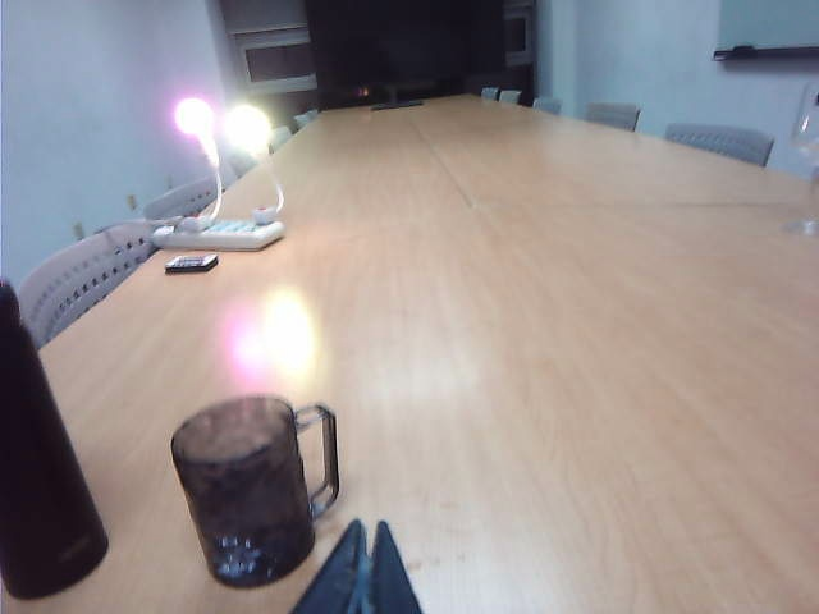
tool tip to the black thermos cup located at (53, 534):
0.370 m.
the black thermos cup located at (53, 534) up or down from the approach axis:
Down.
